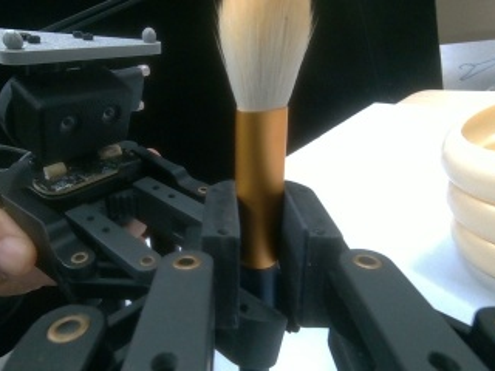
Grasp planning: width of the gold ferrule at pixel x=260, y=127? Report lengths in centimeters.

1.3 centimeters

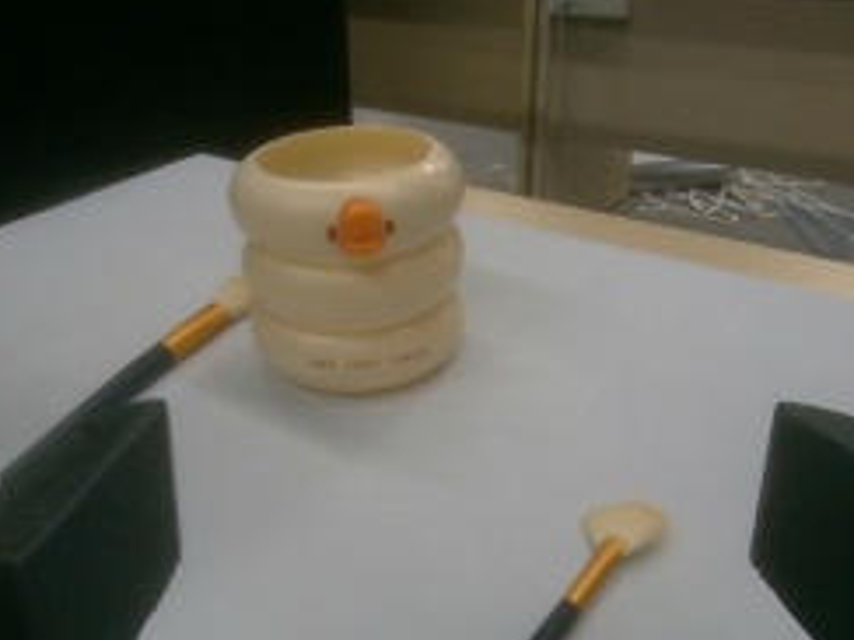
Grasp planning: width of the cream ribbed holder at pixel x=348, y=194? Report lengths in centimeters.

9.4 centimeters

